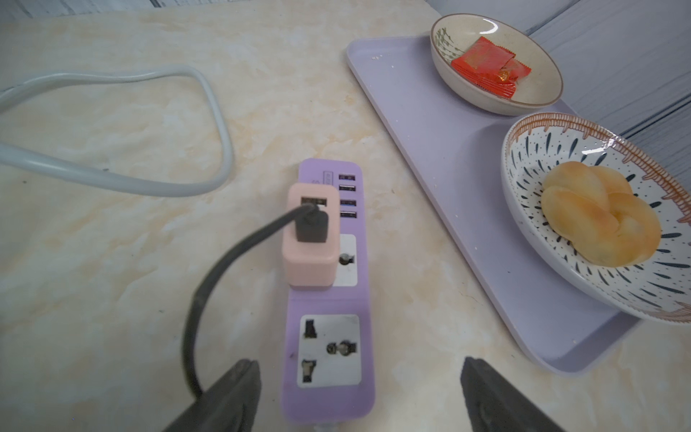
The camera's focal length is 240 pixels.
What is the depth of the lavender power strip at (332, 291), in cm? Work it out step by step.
Physical size ~ 4.8 cm
Edges: (289, 291), (369, 291)
Size in the image = 369 - 289 = 80 px
Distance from the camera = focal length * physical size / size in the image = 240 * 4.8 / 80 = 14.4 cm
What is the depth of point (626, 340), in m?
0.194
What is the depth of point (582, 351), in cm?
18.1
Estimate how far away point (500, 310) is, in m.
0.178
